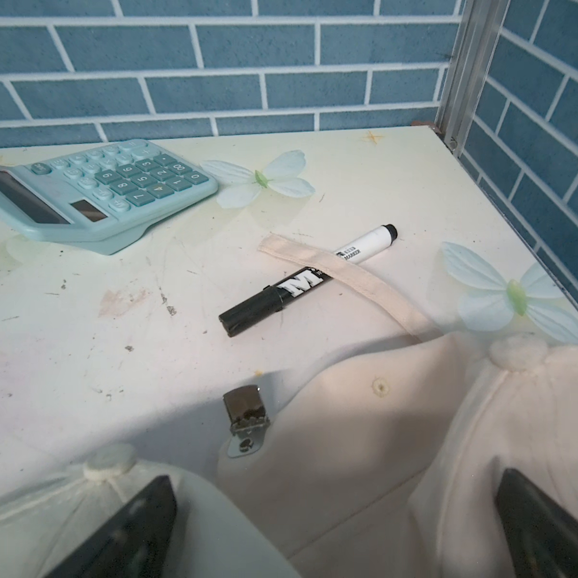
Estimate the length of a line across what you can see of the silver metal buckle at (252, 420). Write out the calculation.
Actual size: about 1.9 cm
Opposite edges: (230, 422), (269, 419)
Size in pixels = sqrt((269 - 230)^2 + (422 - 419)^2) = 39 px
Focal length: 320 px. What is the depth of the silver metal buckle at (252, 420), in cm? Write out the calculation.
Depth = focal length * actual size / size in pixels = 320 * 1.9 / 39 = 15.6 cm
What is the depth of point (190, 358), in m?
0.198
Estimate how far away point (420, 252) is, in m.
0.268
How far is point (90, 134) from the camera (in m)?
0.377
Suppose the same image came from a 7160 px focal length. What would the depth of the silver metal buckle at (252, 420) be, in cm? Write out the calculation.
Depth = focal length * actual size / size in pixels = 7160 * 1.9 / 39 = 348.8 cm
